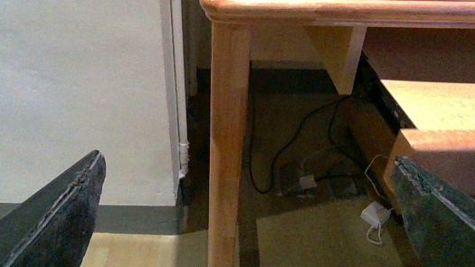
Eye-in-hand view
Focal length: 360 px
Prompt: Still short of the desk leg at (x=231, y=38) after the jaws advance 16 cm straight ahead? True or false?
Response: true

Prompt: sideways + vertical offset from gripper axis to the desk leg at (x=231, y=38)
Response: 0.6 cm to the right and 5.6 cm down

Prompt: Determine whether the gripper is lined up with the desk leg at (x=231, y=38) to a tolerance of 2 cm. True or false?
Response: false

